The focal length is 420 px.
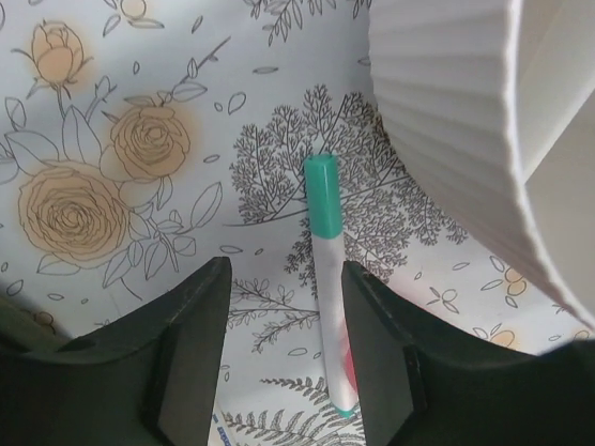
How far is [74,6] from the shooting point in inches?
5.08

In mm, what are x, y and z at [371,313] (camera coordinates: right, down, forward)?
(17, 21, 98)

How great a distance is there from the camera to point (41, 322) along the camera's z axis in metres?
0.167

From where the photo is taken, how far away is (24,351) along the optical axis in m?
0.152

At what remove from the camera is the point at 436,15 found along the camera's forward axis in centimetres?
7.6

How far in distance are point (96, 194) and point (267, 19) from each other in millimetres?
86

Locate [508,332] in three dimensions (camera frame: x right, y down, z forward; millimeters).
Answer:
(101, 52, 203)

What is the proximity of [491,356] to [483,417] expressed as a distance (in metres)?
0.020

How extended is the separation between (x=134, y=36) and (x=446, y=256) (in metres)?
0.148

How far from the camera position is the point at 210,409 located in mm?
116

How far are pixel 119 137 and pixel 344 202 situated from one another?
3.40 inches

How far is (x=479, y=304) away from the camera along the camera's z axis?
0.194 meters

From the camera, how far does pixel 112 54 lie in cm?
13.5

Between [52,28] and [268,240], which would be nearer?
[52,28]

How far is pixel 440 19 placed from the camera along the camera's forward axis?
75 millimetres

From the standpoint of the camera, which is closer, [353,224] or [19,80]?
[19,80]

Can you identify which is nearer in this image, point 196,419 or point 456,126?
point 456,126

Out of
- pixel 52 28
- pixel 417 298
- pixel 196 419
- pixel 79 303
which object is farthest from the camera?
pixel 417 298

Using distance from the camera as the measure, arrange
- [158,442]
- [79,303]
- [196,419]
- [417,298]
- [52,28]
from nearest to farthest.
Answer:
[158,442], [196,419], [52,28], [79,303], [417,298]

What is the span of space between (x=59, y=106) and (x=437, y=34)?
124mm

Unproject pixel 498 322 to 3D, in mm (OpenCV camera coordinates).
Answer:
(95, 47, 200)

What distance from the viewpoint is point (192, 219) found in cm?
16.0

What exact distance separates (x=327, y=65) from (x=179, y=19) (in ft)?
0.170
